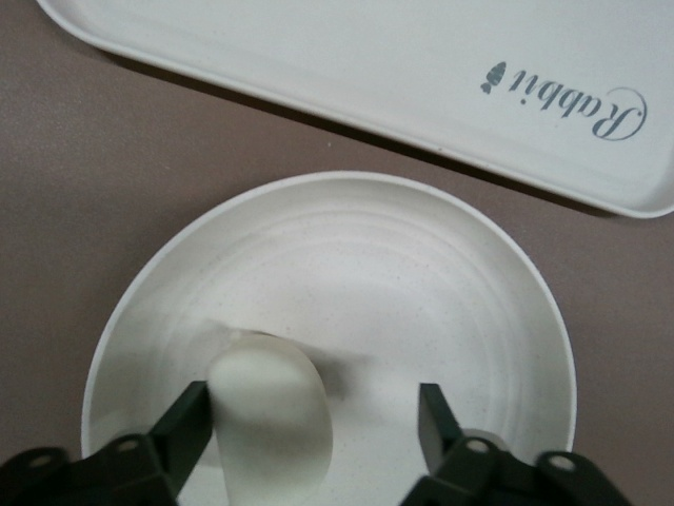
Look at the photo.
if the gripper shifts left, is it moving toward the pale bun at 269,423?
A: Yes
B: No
A
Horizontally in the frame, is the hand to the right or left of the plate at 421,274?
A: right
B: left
B
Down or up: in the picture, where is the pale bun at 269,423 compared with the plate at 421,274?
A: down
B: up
A
